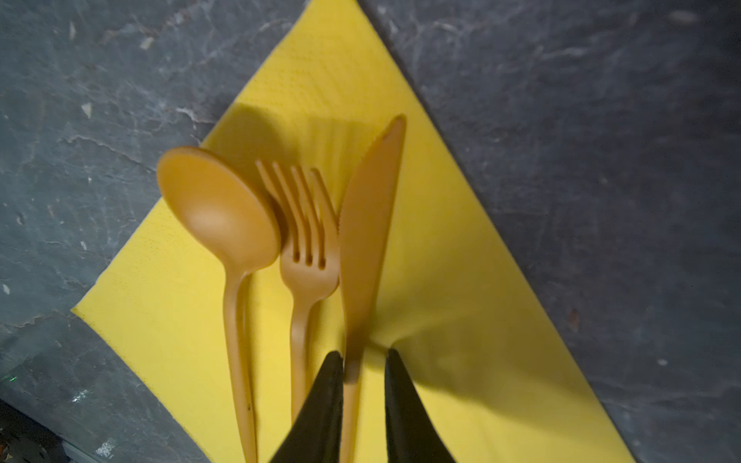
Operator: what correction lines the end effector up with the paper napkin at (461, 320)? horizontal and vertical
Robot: 3.2 cm to the right; 2.4 cm up
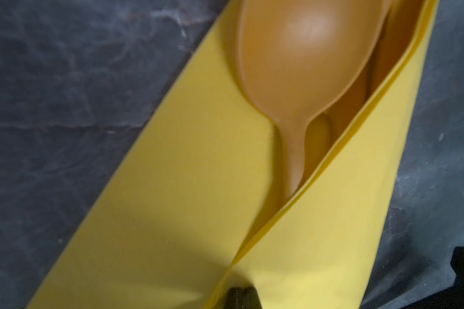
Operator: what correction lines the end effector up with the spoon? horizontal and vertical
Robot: 1.9 cm to the right; 9.0 cm up
